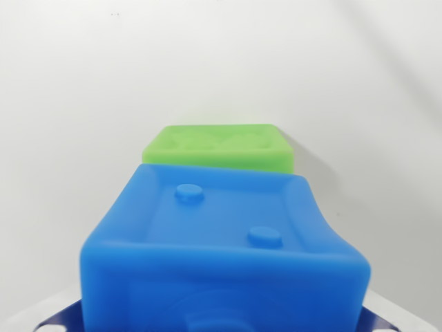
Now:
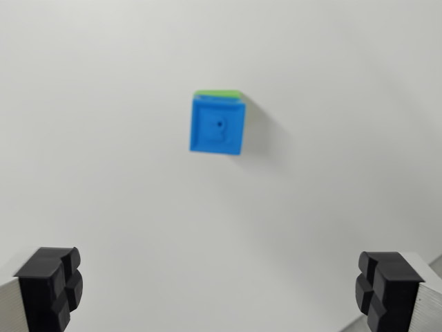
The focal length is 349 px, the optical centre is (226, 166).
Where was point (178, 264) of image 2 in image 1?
out of view
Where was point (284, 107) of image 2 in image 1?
[395, 168]
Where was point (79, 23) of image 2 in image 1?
out of view
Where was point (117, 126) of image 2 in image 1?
out of view
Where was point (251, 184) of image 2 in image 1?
out of view
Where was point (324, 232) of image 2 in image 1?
out of view
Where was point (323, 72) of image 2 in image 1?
out of view
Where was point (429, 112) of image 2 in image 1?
out of view
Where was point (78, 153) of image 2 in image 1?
out of view
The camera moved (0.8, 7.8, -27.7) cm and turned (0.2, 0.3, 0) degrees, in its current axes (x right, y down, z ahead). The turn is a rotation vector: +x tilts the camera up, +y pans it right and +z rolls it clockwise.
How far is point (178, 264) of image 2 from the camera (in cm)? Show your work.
Match in image 1: out of view, so can't triangulate
Depth ~ 51.2 cm
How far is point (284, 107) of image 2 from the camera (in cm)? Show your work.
Match in image 1: (395, 168)
Lens distortion: small
Without the rotation = (395, 168) rotated by (-0.2, -0.3, 0) degrees = (393, 169)
Shift in x = 393 - 284 = 109 px
Pixels from centre = 393 - 226 = 167 px
Depth = (focal length * move right - pixels from centre * move ahead) / shift = (349 * 0.8 - 167 * (-27.7)) / 109 = (279.2 - (-4625.9)) / 109 = 4905.1 / 109 = 45.0 cm
